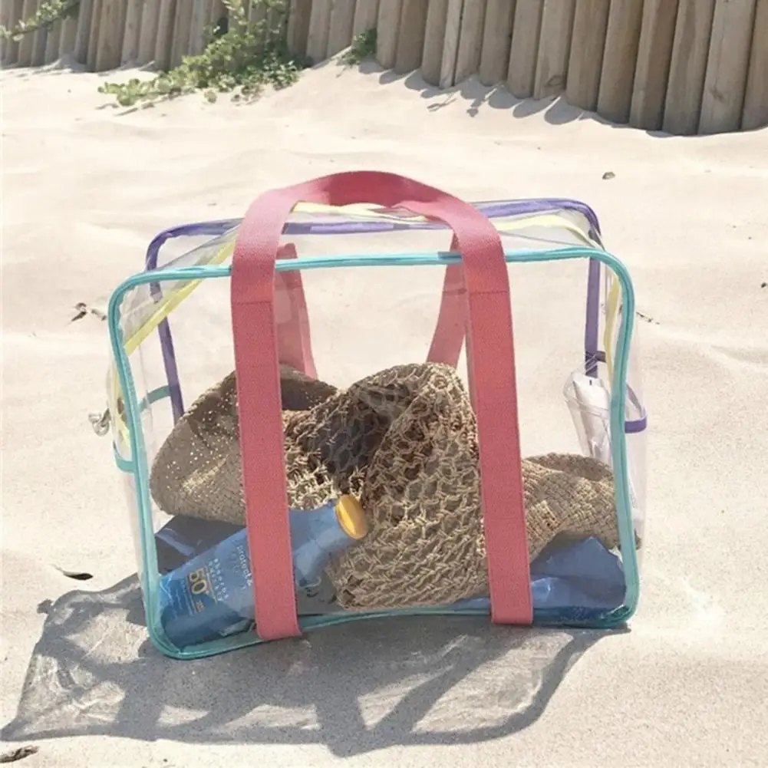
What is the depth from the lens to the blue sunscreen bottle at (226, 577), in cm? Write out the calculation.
Opposite edges: (163, 628), (361, 506)
Real span across the view ~ 27.7 cm
Span in the image = sqrt((361 - 163)**2 + (628 - 506)**2) = 233 px
Focal length ~ 1100 px
Distance = focal length * real span / span in the image = 1100 * 27.7 / 233 = 130.8 cm
